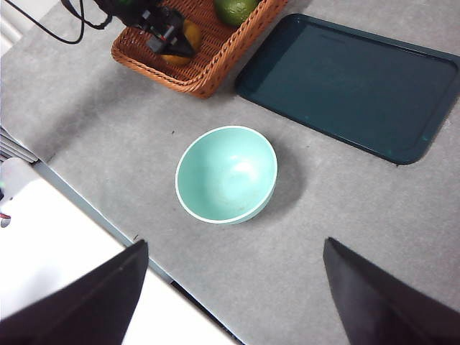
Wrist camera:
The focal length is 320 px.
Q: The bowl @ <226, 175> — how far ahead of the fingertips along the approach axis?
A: The bowl @ <226, 175> is 28 cm ahead.
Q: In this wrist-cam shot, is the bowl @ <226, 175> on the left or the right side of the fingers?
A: Left, no doubt.
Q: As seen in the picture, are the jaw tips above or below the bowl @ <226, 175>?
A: The jaw tips appear below the bowl @ <226, 175> in the picture.
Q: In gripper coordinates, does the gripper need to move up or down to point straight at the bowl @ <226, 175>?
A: It's down.
